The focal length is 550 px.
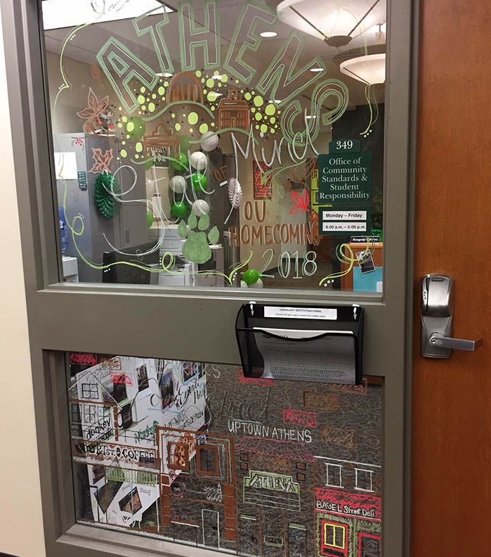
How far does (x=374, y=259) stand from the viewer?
5.01ft

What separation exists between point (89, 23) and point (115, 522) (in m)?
1.67

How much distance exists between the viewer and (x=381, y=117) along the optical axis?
1472 mm

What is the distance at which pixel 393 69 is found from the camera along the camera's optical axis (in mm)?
1411

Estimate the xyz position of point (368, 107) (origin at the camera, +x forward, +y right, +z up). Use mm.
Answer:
(1483, 330, 459)

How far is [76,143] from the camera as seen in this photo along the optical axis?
70.4 inches

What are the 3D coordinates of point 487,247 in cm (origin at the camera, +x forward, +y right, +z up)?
(141, 62, 8)

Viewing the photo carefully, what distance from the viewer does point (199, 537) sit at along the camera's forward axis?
6.04ft

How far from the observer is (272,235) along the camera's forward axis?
5.30 feet

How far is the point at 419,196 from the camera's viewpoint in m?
1.46

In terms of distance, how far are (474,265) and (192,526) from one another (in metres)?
1.23

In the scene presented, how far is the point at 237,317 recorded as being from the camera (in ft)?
5.29

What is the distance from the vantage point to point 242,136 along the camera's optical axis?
1.61 m

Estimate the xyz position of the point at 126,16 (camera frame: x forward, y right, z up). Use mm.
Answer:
(1691, -365, 800)

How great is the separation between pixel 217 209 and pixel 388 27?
26.5 inches

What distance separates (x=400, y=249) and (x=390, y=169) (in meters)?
0.21

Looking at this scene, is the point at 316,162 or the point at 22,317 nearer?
the point at 316,162

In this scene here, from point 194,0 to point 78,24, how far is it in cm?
40

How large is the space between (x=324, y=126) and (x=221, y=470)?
3.65 feet

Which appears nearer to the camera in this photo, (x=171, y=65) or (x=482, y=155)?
(x=482, y=155)
